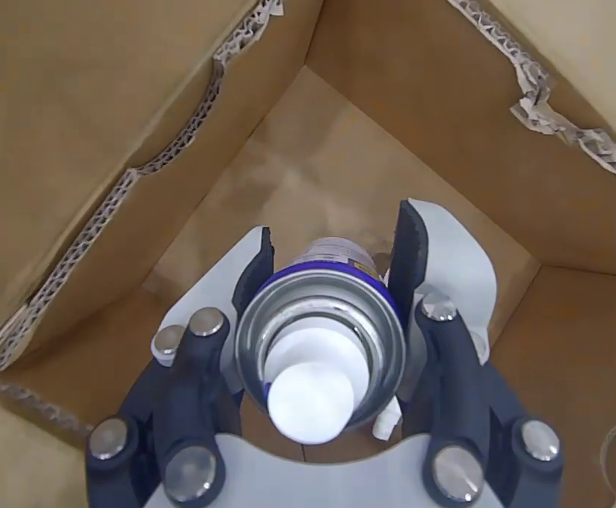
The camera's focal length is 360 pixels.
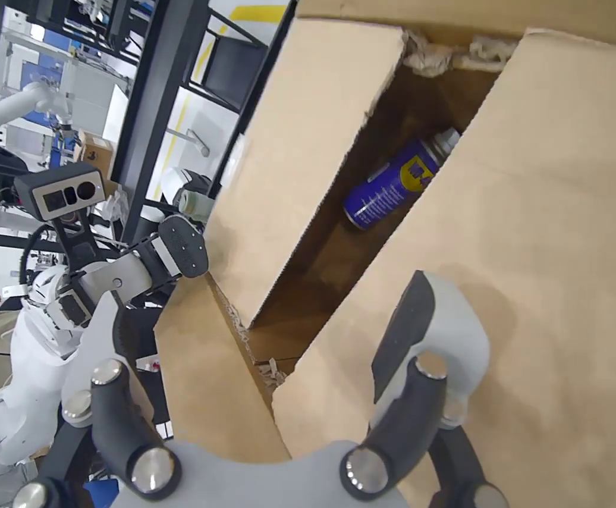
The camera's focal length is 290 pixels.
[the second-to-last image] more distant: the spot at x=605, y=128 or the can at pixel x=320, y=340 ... The spot at x=605, y=128
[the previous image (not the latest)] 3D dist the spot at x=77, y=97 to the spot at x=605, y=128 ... 218 millimeters
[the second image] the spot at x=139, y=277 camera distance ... 254 millimeters
